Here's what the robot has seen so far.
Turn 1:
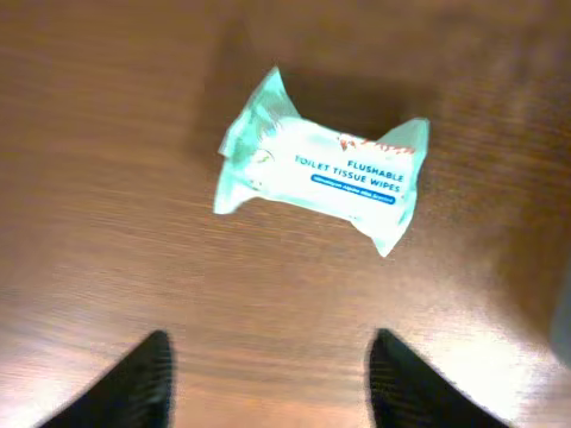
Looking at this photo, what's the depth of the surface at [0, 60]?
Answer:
Somewhere near 227 millimetres.
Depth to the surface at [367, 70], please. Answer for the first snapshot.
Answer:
About 237 millimetres.
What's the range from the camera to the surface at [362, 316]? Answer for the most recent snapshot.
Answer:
Somewhere near 264 millimetres.
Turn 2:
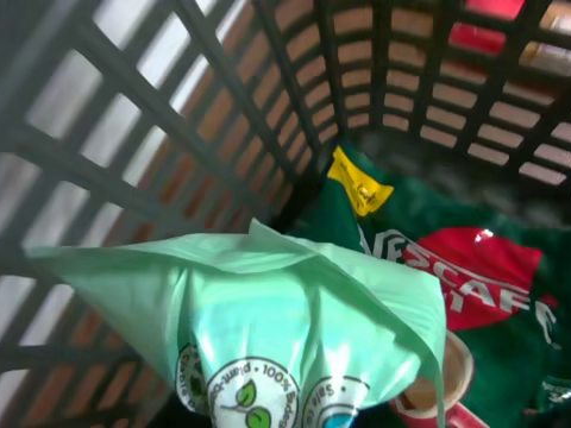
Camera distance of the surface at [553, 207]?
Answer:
Looks like 268 millimetres.
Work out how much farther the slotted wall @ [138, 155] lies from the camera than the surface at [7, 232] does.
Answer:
34 millimetres farther.
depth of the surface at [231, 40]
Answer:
Roughly 176 millimetres from the viewpoint.
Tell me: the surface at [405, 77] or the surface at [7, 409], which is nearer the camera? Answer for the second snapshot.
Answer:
I'd say the surface at [7, 409].
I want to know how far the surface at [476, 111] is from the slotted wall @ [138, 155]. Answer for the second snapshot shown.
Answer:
Straight line: 197 millimetres.
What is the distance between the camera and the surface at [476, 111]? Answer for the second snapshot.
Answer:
Approximately 236 millimetres.
